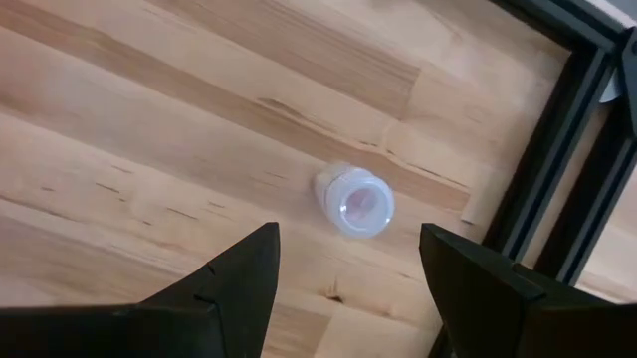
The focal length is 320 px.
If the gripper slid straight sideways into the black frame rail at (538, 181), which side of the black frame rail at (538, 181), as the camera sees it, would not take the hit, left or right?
right

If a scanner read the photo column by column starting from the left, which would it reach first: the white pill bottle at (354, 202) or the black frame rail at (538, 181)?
the white pill bottle

